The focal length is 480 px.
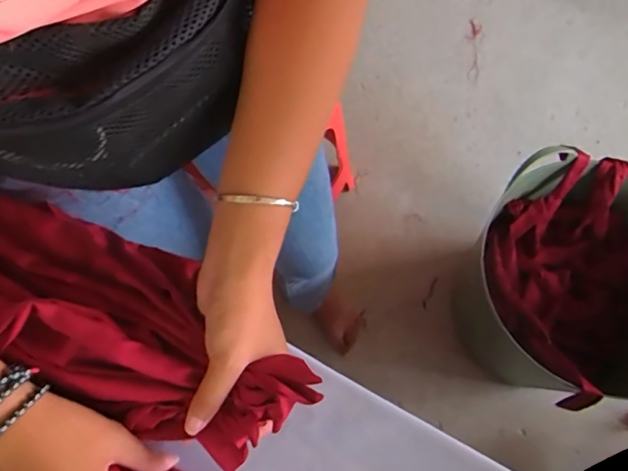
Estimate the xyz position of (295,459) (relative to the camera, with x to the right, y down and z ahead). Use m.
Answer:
(-0.015, 0.180, 0.390)

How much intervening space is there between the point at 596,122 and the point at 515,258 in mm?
532

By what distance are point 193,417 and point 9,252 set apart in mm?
198

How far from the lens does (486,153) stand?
1.184 meters

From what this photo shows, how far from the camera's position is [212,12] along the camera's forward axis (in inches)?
11.46

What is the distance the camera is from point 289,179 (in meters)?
0.335

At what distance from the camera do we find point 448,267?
110.5 cm

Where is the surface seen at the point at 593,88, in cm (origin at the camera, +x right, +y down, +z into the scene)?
(71.0, -37.3, 118.6)

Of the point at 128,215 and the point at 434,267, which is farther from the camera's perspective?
the point at 434,267

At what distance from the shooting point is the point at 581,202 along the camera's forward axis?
0.868 metres

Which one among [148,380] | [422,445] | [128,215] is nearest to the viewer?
[148,380]

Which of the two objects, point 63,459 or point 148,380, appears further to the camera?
point 148,380

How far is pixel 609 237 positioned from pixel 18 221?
35.36 inches

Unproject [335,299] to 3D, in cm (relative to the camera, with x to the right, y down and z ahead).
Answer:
(4.9, 14.3, 107.0)

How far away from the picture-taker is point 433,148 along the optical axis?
120.0 centimetres

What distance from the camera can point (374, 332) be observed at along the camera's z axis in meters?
1.071

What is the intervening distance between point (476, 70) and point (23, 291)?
121.9 centimetres

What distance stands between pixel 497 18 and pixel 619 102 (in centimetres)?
41.1

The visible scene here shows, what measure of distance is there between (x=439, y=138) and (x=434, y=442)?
94.6 centimetres

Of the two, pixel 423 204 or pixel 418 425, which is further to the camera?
pixel 423 204

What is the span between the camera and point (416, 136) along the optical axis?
3.985 ft

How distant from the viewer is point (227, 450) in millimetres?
344

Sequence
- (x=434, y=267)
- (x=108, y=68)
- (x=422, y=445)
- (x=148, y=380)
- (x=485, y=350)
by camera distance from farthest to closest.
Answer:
(x=434, y=267) → (x=485, y=350) → (x=422, y=445) → (x=148, y=380) → (x=108, y=68)
